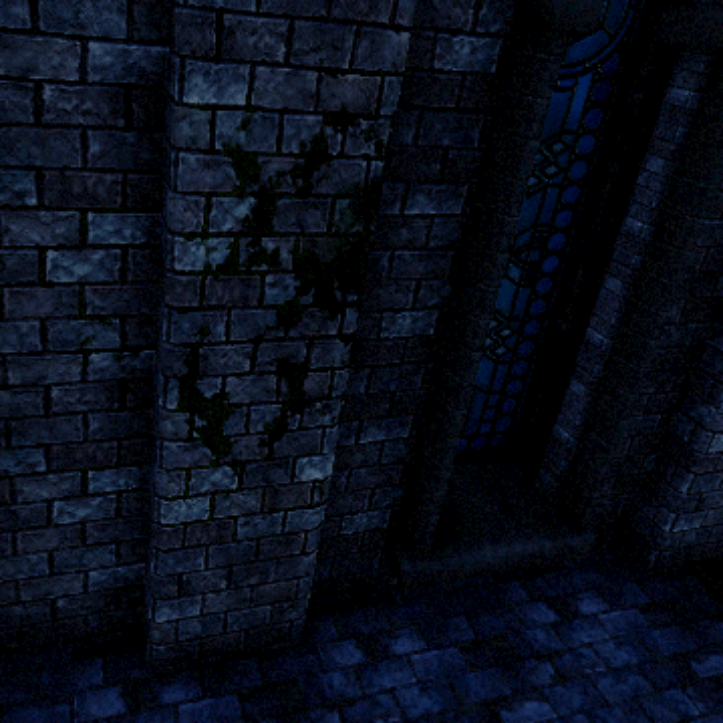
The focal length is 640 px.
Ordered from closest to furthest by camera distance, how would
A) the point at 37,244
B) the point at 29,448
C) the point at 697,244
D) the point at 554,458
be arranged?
the point at 37,244 < the point at 29,448 < the point at 697,244 < the point at 554,458

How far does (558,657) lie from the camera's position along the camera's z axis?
4.88 metres

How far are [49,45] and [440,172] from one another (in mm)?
1990

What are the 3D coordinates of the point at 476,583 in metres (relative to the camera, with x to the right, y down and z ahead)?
(0.79, 1.57, 5.26)

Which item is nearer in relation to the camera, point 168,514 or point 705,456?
point 168,514

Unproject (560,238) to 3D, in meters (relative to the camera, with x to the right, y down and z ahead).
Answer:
(1.32, -0.87, 4.53)

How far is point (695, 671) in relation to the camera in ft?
16.5

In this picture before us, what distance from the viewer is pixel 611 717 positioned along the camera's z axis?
461 cm

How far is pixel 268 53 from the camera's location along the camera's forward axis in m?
2.41

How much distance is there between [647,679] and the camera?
193 inches

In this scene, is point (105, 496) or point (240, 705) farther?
point (240, 705)

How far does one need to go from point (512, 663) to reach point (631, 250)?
2.78 m

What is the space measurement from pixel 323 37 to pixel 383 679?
3815 millimetres

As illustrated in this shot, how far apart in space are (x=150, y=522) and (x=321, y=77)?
262 centimetres

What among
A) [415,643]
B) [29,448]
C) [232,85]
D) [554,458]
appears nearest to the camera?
[232,85]

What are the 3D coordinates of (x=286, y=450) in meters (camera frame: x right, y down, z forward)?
(-0.43, 0.45, 3.58)

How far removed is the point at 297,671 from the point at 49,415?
2284mm

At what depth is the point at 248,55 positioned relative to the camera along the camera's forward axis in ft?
7.81

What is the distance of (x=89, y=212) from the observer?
2737 mm

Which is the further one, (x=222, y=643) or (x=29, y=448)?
(x=222, y=643)

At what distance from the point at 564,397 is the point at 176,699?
318 centimetres

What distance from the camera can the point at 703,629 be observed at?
17.6ft

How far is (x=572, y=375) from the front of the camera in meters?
4.81
